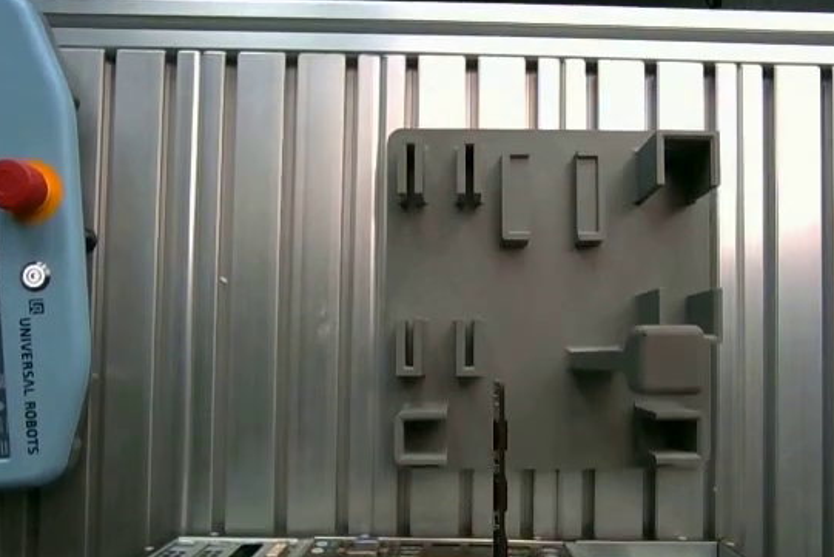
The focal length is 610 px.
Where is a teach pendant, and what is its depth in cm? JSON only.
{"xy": [22, 244], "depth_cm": 35.1}
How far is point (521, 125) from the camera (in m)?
0.399
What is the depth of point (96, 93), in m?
0.393
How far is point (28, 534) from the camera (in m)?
0.384
